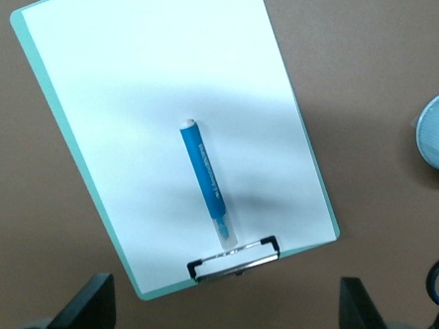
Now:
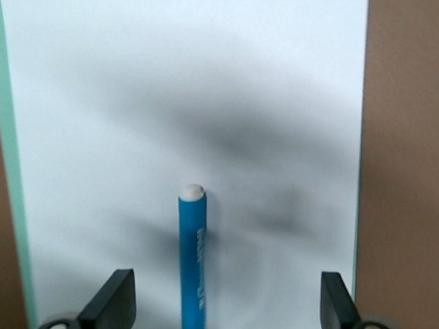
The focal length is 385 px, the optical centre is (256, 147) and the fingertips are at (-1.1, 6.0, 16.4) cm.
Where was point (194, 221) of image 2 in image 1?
[194, 140]
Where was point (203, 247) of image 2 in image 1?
[206, 156]
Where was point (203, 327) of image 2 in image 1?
[224, 210]
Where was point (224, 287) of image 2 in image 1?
[231, 184]
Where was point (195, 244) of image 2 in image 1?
[200, 154]
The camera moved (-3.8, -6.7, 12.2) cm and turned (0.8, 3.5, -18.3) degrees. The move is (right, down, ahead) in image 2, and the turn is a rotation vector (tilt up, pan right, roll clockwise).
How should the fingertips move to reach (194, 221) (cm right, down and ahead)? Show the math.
Match in image 1: (194, 140)
Lens distortion: small
With the camera's turn undone = (194, 140) rotated by (-0.8, -3.5, 18.3) degrees = (175, 122)
Disparity in y = 122 − 221 = -99 px
Pixels from centre = 122 − 147 = -25 px
Depth = (focal length × move down − pixels from centre × move ahead) / disparity = (385 × (-6.7) − (-25) × 12.2) / (-99) = (-2579.5 − (-305)) / (-99) = -2274.5 / (-99) = 23.0 cm
Right of the camera = (x − centre x) × depth / focal length = (194 − 256) × 23.0 / 385 = -3.7 cm
Down from the camera = (y − centre y) × depth / focal length = (221 − 147) × 23.0 / 385 = 4.4 cm
From the fingertips = (right, down, depth) − fingertips = (-3.7, 4.4, 23.0) − (-1.1, 6.0, 16.4) = (-2.6, -1.6, 6.6) cm
Would closing now pinch that exact spot? no
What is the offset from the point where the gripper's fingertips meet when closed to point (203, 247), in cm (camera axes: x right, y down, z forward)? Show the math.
Match in image 1: (206, 156)
Lens distortion: small
With the camera's turn undone = (206, 156) rotated by (-0.8, -3.5, 18.3) degrees = (181, 141)
Disparity in y = 141 − 247 = -106 px
Pixels from centre = 141 − 147 = -6 px
Depth = (focal length × move down − pixels from centre × move ahead) / disparity = (385 × (-6.7) − (-6) × 12.2) / (-106) = (-2579.5 − (-73.2)) / (-106) = -2506.3 / (-106) = 23.6 cm
Right of the camera = (x − centre x) × depth / focal length = (203 − 256) × 23.6 / 385 = -3.2 cm
Down from the camera = (y − centre y) × depth / focal length = (247 − 147) × 23.6 / 385 = 6.1 cm
From the fingertips = (right, down, depth) − fingertips = (-3.2, 6.1, 23.6) − (-1.1, 6.0, 16.4) = (-2.1, 0.1, 7.2) cm
Would closing now pinch that exact spot? no
